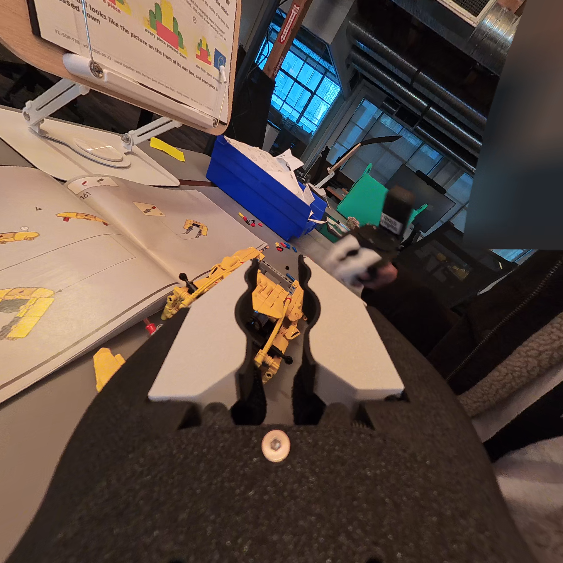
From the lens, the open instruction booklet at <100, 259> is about 21.1 cm away.
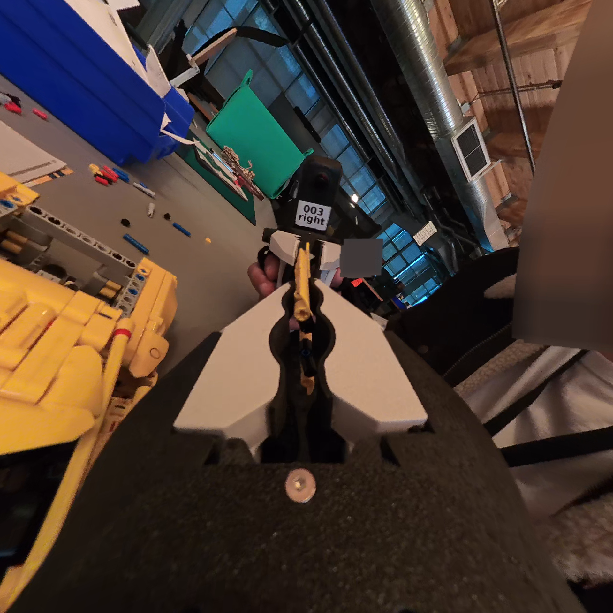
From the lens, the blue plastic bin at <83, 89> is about 28.1 cm away.
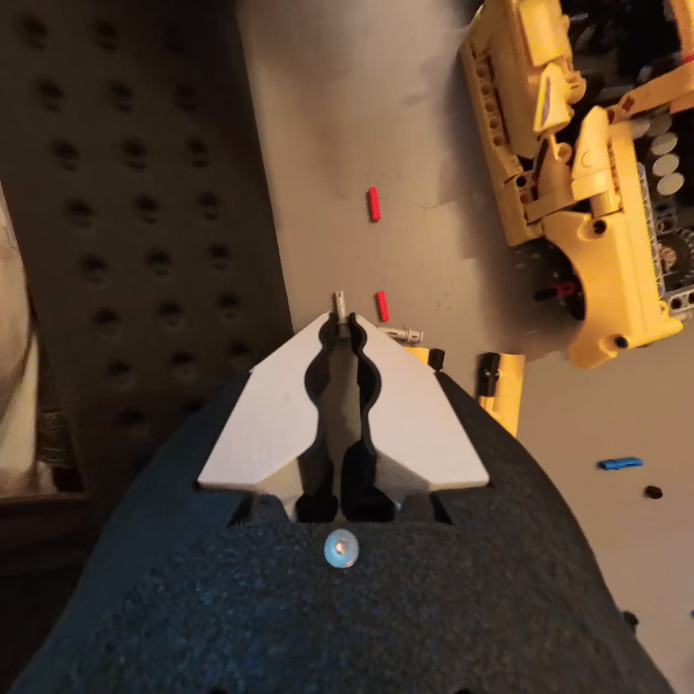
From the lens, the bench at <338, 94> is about 14.3 cm away.
